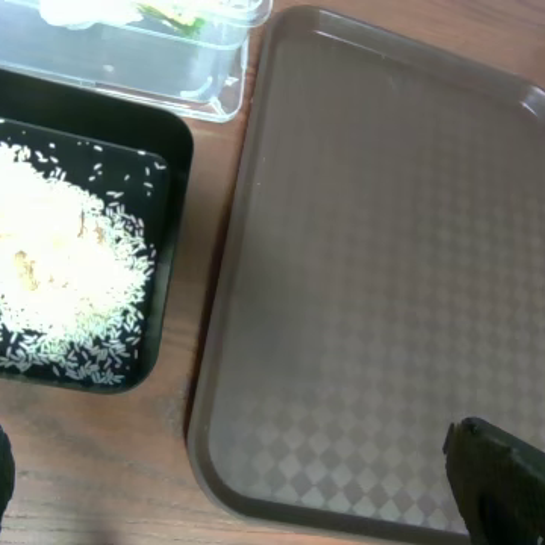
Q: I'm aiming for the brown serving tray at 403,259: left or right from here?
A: right
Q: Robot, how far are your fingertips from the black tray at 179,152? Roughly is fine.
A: 28 cm
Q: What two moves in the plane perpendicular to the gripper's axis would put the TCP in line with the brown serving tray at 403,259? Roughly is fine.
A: right: 14 cm, then down: 8 cm
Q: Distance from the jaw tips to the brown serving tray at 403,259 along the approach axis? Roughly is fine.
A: 27 cm
